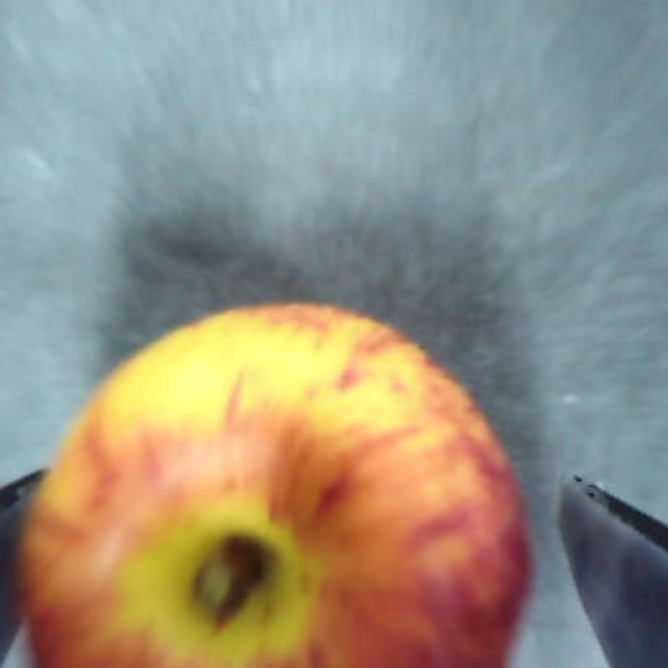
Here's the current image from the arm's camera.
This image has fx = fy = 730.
Operator: How far is the fingertip position from the apple at column 274, row 522? A rough figure will do. Don't use digits.
Robot: five centimetres
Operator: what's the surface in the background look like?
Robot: plain grey surface, blurry
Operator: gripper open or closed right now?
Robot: It's open, with the jaws spread wide apart.
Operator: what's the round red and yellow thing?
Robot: an apple
